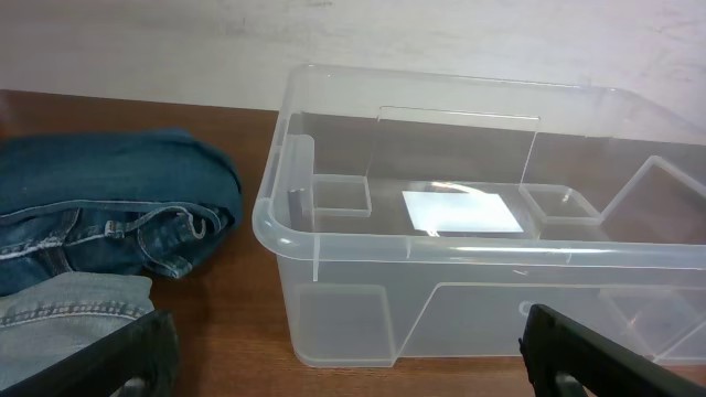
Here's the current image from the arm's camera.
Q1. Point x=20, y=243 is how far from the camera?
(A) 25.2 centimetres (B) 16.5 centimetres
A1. A

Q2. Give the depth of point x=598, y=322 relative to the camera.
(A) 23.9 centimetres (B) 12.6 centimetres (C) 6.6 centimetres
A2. A

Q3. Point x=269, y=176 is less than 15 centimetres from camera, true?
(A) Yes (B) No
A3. B

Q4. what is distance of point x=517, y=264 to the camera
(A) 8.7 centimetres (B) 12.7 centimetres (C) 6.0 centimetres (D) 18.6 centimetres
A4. D

